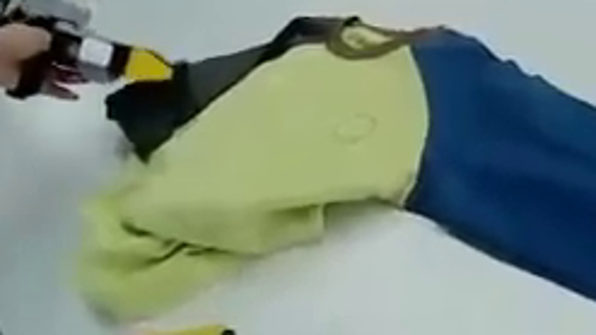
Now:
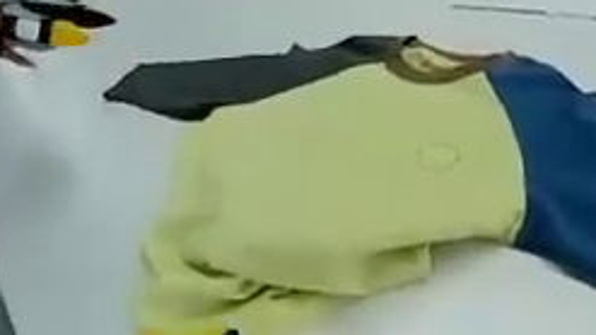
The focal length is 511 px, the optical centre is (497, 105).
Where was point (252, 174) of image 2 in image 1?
[192, 149]
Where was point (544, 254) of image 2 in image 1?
[430, 216]
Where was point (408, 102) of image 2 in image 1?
[338, 77]
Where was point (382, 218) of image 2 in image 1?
[290, 183]
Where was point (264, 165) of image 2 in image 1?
[204, 140]
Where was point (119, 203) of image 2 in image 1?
[84, 183]
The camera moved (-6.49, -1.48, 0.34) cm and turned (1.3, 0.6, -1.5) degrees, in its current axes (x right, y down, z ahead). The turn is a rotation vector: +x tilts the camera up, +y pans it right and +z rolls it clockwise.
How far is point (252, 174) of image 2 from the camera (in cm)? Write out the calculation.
Same point in image 1: (192, 149)
Lens distortion: too large to triangulate
Depth by eye ≈ 34.7 cm
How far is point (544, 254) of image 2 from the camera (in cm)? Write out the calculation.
Same point in image 1: (430, 216)
Lens distortion: small
With the camera's turn undone = (430, 216) rotated by (-1.3, -0.6, 1.5) degrees = (421, 226)
Disparity in x = 421 - 544 = -123 px
Pixels from centre = 421 - 497 = -76 px
Depth = (focal length · move right - pixels from centre · move ahead) / disparity = (511 · (-6.49) - (-76) · 0.34) / (-123) = (-3316.39 - (-25.84)) / (-123) = -3290.55 / (-123) = 26.8 cm
